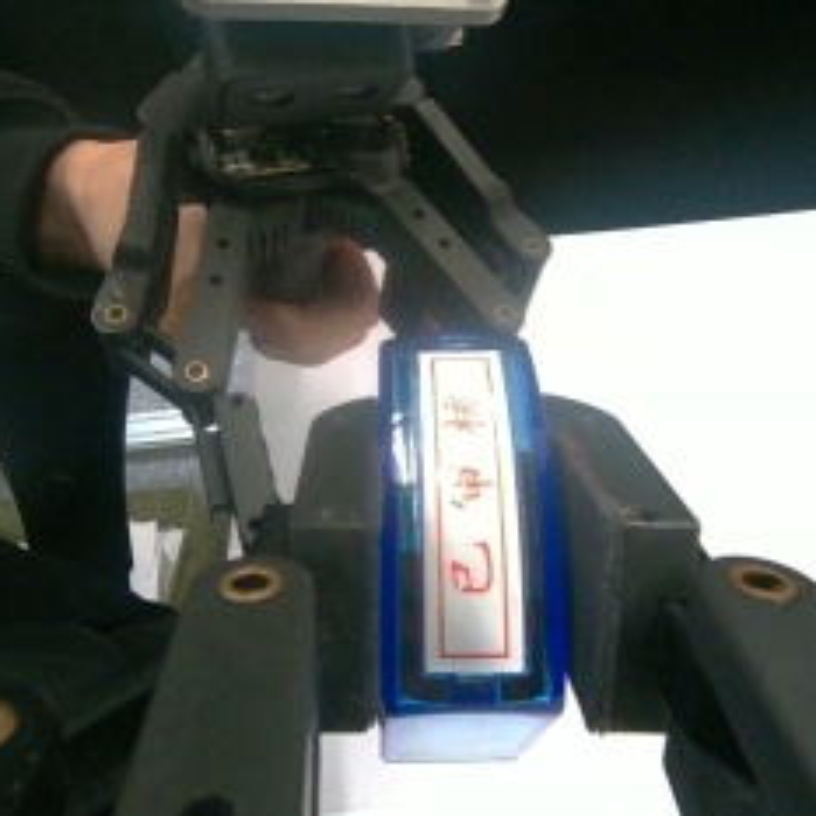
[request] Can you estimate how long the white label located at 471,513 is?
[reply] 3.9 cm
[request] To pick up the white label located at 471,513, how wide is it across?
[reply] 1.0 cm
